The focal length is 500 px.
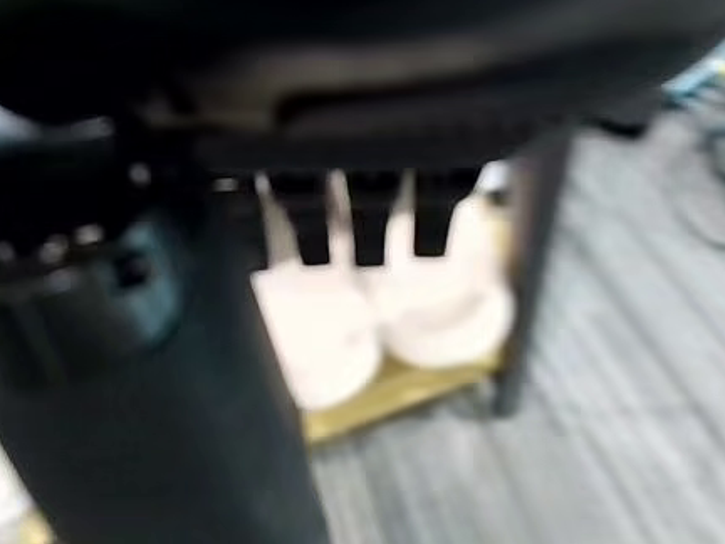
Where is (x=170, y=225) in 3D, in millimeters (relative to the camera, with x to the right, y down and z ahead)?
(-27, -6, 70)

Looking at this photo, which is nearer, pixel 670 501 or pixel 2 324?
pixel 2 324

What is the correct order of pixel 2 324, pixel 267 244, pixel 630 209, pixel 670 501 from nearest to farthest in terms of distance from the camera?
1. pixel 2 324
2. pixel 267 244
3. pixel 670 501
4. pixel 630 209

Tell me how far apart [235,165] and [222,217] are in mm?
14

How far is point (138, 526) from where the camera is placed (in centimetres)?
8.2

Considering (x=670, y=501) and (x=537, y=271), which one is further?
(x=670, y=501)

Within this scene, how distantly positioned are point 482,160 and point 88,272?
55mm

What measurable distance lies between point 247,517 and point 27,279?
57 millimetres

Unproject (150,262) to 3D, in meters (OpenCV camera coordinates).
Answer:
(-0.028, -0.001, 0.067)

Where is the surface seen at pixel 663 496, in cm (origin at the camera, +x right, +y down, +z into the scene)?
(29.2, 21.7, 48.8)

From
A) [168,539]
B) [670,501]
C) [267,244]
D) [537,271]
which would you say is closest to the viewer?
[168,539]

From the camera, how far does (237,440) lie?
8.6 cm

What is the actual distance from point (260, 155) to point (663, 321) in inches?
24.37

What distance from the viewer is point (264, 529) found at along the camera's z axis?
9.6 centimetres

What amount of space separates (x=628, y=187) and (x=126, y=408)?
721 mm

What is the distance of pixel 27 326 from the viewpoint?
0.062 meters

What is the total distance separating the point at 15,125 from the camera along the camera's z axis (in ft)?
0.199

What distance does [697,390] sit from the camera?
1.730 ft

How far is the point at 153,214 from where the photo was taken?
6.7cm

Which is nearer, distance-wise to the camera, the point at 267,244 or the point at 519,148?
the point at 519,148

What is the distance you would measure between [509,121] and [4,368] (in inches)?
2.80

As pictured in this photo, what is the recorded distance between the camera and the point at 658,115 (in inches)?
27.86

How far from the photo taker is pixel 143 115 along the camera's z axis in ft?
0.186
